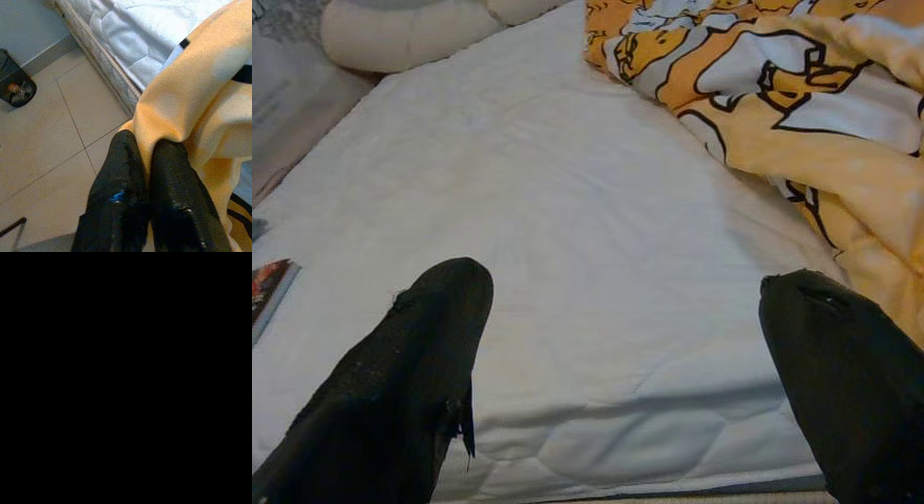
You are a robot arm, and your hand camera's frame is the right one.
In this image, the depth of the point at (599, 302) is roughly 0.395 metres.
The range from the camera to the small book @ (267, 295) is 0.585 metres.
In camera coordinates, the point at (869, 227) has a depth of 0.283 metres.
